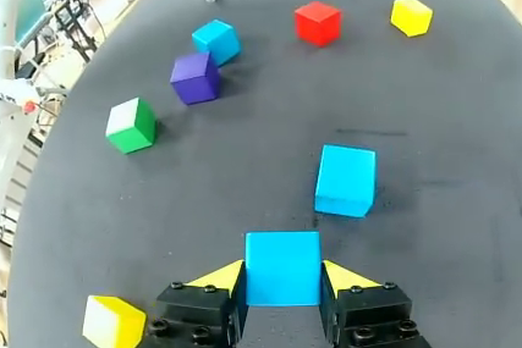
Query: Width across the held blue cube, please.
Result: about 29mm
